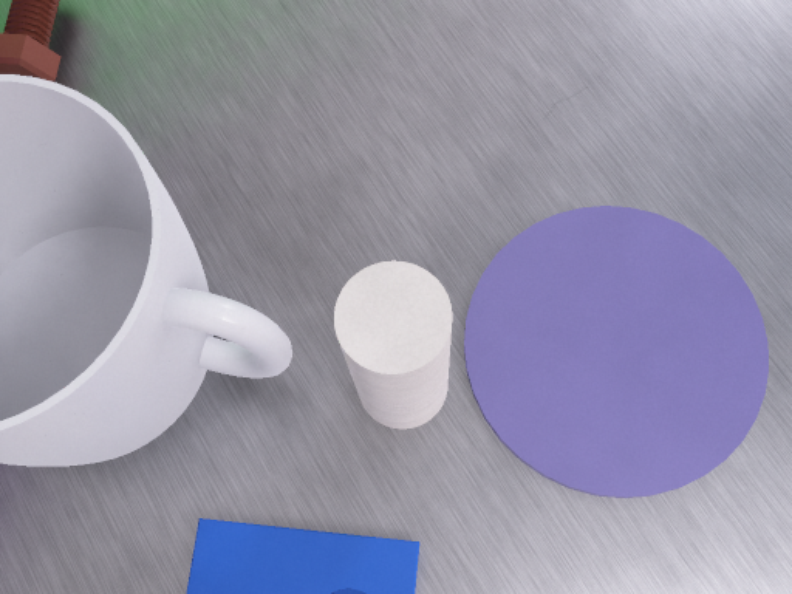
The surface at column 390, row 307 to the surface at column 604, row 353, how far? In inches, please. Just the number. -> 3.8
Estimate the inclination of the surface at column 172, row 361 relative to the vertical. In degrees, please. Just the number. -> 3
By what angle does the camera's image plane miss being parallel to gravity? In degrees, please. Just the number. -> 71
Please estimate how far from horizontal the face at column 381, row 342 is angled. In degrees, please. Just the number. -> 0
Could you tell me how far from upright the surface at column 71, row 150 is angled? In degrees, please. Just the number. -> 3
